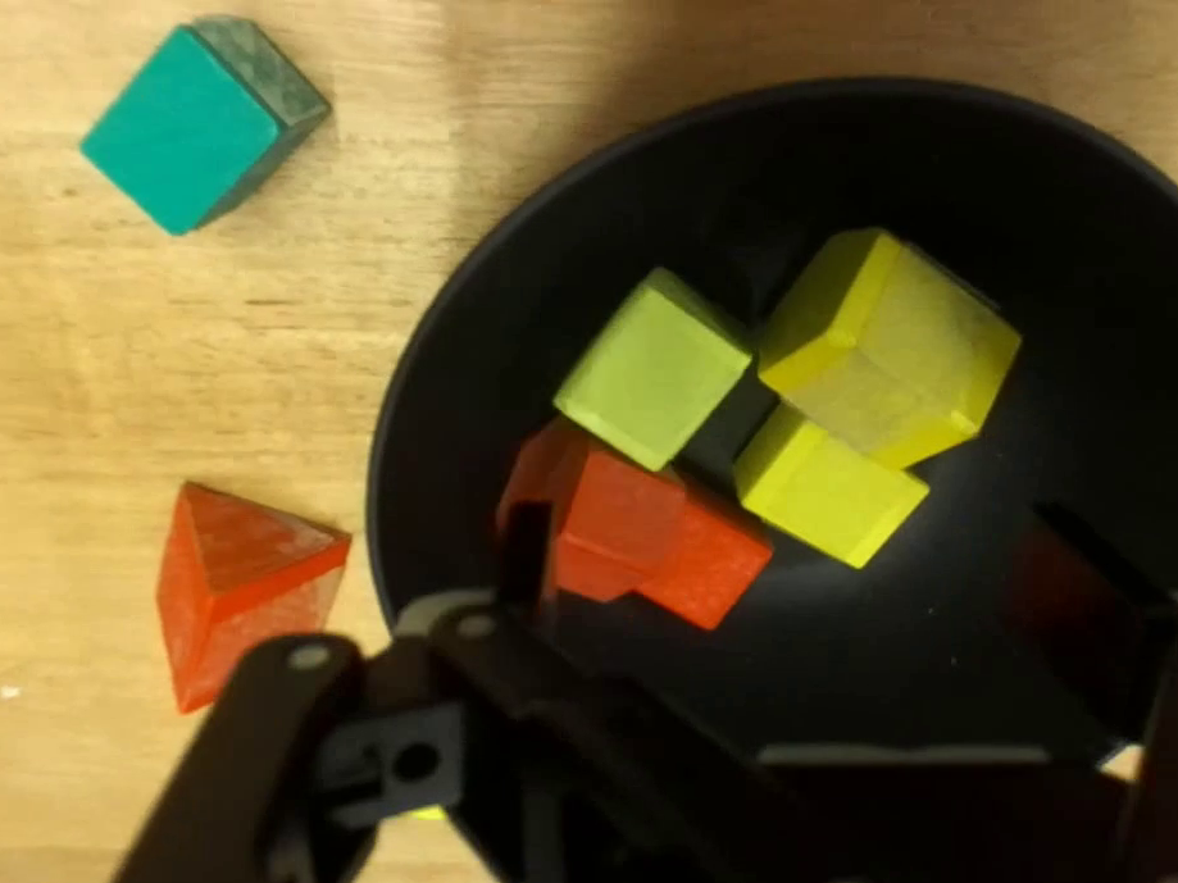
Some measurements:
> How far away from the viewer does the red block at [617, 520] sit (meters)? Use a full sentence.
The z-distance from the camera to the red block at [617, 520] is 0.21 meters.
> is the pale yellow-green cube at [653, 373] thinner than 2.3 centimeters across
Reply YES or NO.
NO
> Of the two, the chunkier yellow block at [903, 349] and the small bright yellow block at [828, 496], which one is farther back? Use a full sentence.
Of the chunkier yellow block at [903, 349] and the small bright yellow block at [828, 496], the one sitting further away is the small bright yellow block.
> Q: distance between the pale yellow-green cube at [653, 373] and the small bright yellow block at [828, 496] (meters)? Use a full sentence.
The distance separating the pale yellow-green cube at [653, 373] and the small bright yellow block at [828, 496] is roughly 0.05 meters.
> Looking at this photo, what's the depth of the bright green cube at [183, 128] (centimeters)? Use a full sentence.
The depth of the bright green cube at [183, 128] is 17 centimeters.
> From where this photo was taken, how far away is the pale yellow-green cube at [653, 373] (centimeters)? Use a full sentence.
The distance between the lens and the pale yellow-green cube at [653, 373] is 20 centimeters.
